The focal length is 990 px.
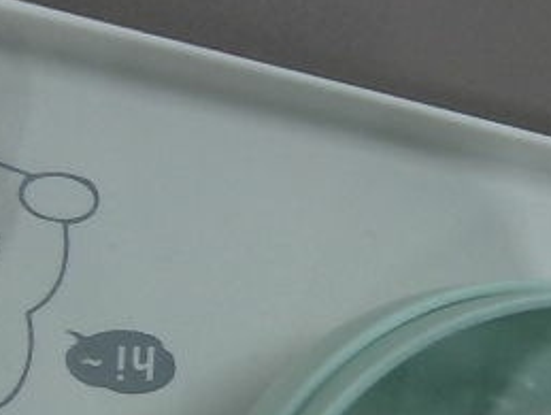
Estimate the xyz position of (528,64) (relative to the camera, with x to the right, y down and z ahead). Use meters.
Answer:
(0.070, -0.039, 0.285)

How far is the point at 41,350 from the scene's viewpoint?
0.787 feet

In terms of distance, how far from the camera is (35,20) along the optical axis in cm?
23.1

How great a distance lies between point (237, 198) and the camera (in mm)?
255

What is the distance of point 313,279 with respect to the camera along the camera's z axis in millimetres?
264

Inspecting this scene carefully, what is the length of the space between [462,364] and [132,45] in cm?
11.9

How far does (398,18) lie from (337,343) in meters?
0.088

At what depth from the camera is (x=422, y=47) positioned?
0.273m

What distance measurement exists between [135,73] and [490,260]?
112 mm

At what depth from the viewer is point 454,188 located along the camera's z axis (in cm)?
27.7

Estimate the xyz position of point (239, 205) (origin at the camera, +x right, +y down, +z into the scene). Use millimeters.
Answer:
(-9, 0, 256)

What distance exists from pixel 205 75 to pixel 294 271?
0.056m

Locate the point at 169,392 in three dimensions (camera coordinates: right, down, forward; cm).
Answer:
(-2.7, 4.8, 25.2)

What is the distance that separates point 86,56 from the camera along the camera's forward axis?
0.239m

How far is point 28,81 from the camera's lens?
0.774 ft

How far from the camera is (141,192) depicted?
247 millimetres

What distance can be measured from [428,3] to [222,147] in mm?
70

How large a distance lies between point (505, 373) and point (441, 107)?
0.242 feet

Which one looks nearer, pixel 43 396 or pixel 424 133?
pixel 43 396
